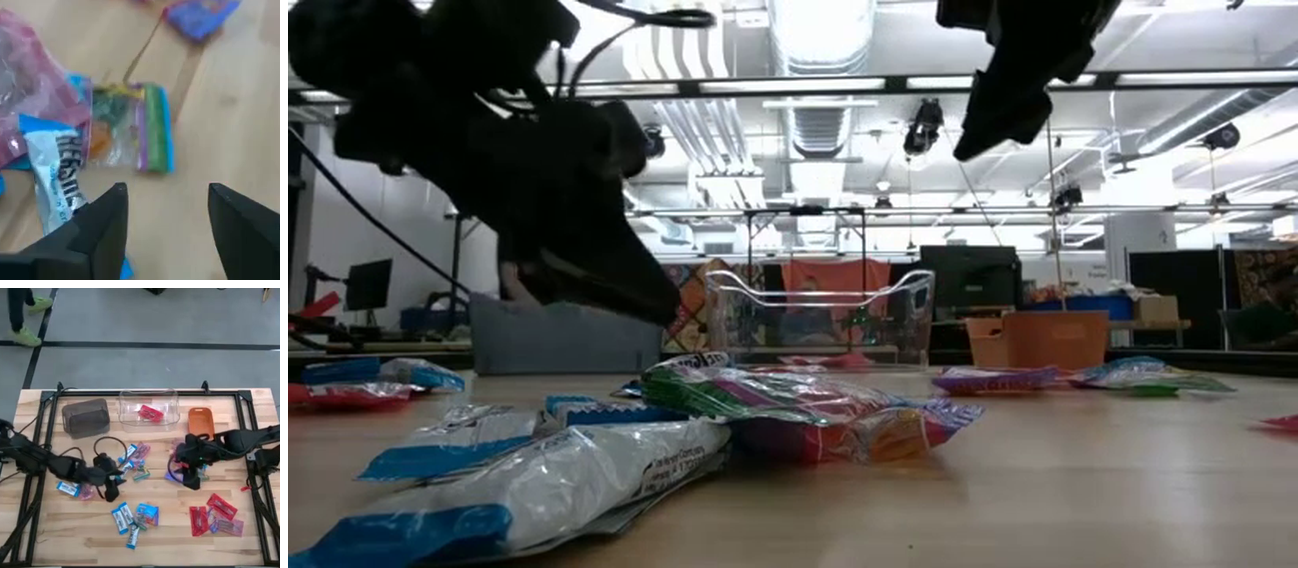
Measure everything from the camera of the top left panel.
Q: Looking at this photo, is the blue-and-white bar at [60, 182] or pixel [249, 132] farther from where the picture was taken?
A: pixel [249, 132]
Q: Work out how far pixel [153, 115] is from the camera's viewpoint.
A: roughly 0.184 metres
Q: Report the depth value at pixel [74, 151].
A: roughly 0.141 metres
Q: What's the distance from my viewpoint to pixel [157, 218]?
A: roughly 0.155 metres
